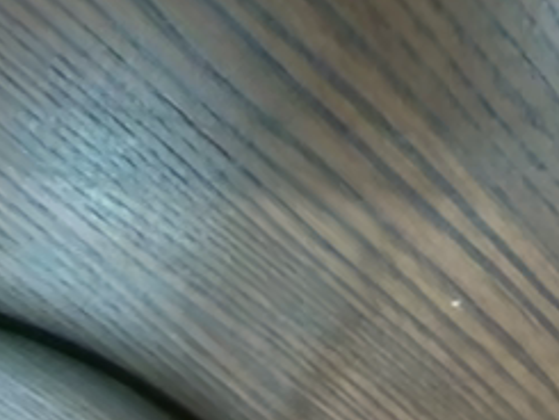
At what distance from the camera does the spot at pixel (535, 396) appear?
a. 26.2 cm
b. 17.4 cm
b
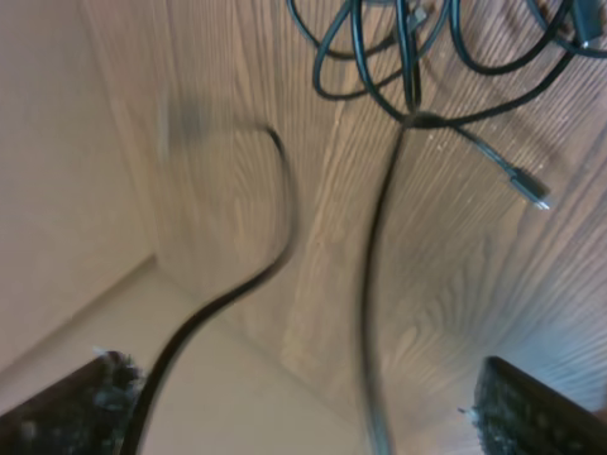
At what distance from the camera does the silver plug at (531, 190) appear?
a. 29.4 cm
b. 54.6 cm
a
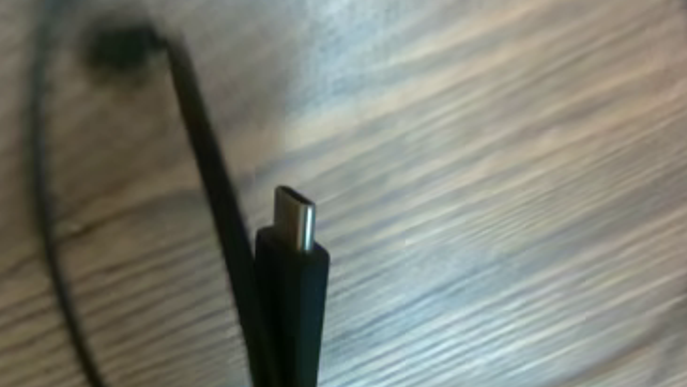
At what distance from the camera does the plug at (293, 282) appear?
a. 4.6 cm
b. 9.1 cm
b
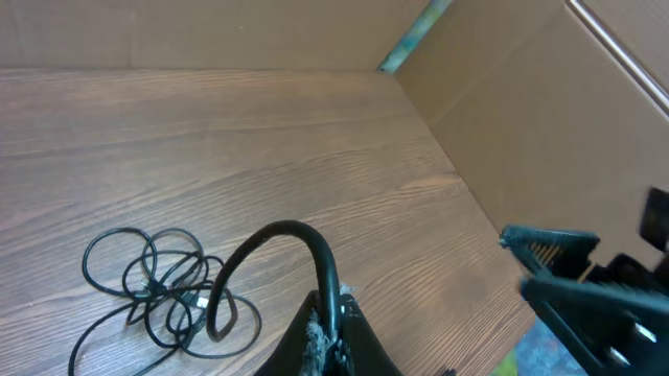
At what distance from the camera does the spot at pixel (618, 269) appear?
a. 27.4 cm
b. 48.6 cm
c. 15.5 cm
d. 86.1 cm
a
